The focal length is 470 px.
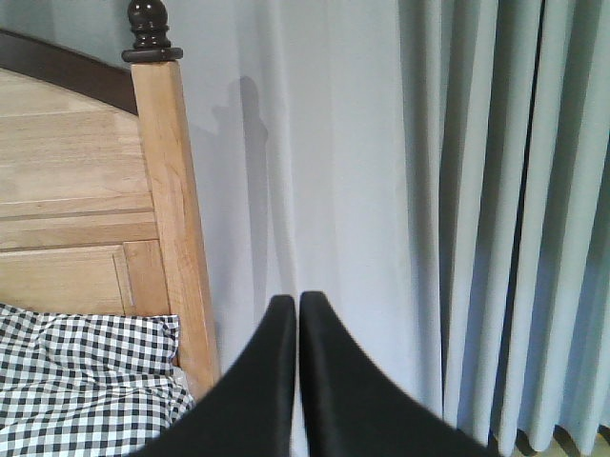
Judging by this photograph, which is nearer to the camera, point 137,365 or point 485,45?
point 137,365

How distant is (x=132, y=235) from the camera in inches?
32.35

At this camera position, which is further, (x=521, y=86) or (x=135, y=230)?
(x=521, y=86)

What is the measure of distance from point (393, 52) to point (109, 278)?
641 millimetres

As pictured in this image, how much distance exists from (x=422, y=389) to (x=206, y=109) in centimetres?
81.7

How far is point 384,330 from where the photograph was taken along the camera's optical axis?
0.961 metres

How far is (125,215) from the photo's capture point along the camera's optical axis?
0.812 metres

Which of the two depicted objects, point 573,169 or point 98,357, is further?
point 573,169

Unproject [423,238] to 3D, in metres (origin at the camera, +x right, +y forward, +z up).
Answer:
(0.277, 1.024, -0.067)

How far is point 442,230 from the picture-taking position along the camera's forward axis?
3.419 feet

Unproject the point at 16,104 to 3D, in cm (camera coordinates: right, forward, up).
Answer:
(-44.4, 76.1, 16.5)

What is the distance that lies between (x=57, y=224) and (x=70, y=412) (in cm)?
30.7

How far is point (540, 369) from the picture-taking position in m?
1.158

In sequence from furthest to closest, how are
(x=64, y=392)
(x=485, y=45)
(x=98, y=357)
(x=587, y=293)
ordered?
1. (x=587, y=293)
2. (x=485, y=45)
3. (x=98, y=357)
4. (x=64, y=392)

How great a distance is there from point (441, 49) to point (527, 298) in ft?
1.893

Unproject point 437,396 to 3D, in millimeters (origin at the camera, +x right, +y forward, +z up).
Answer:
(340, 1141, -452)

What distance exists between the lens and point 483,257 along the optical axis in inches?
42.37

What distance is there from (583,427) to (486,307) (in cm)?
44.2

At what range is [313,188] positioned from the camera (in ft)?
2.904

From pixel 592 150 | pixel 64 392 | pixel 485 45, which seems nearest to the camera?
pixel 64 392

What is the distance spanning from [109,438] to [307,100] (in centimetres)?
60.8

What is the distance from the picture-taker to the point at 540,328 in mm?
1132

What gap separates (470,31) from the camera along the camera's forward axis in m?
0.902
